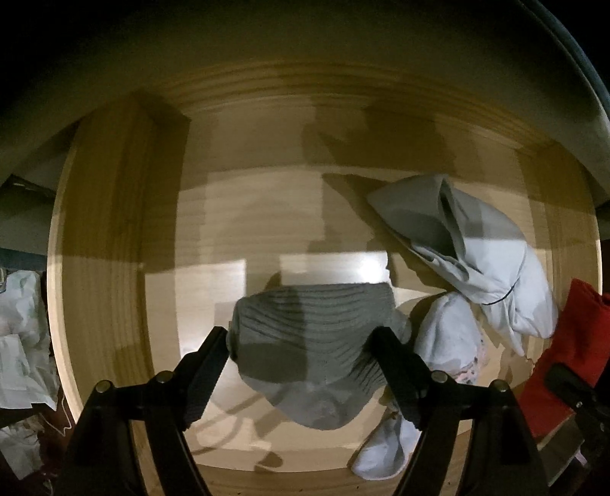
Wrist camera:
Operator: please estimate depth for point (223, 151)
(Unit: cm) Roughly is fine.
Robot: 14 centimetres
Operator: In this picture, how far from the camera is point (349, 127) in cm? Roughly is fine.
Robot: 15 centimetres
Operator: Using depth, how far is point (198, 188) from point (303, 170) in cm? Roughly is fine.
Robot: 7 centimetres
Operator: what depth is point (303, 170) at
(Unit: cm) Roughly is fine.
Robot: 14 centimetres
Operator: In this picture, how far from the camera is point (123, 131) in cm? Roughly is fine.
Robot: 10 centimetres
